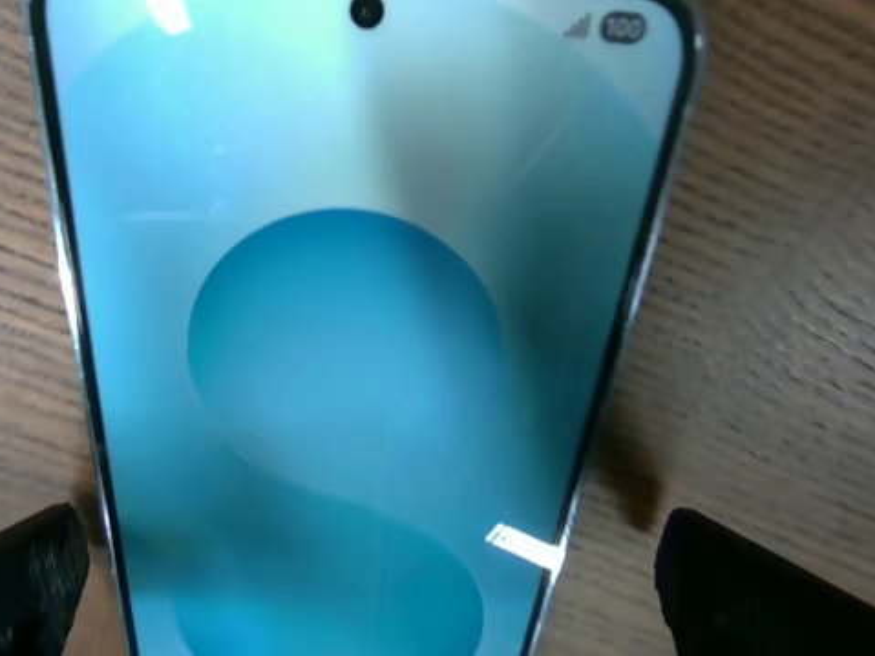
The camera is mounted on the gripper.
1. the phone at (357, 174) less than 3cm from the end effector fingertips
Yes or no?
no
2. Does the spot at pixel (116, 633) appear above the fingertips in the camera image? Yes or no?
no
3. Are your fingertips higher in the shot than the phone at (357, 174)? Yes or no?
no
